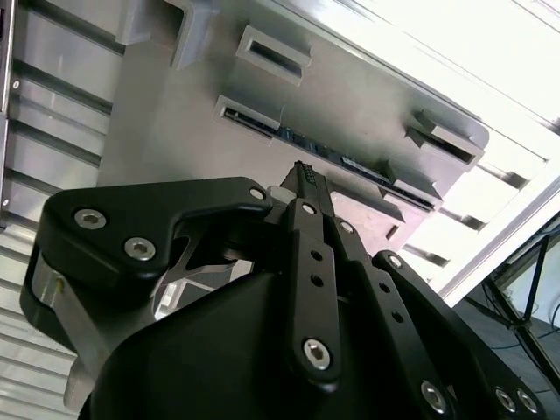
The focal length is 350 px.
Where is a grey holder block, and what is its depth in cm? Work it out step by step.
Location: (278, 59)
Endpoints: (240, 40), (302, 69)
Size in the image = √((302 - 240)² + (69 - 40)²) = 68 px
Real size ≈ 3.4 cm
Distance from the camera = focal length × real size / size in the image = 350 × 3.4 / 68 = 17.5 cm
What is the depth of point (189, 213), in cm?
9.5
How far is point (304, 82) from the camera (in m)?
0.197
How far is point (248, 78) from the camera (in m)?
0.197
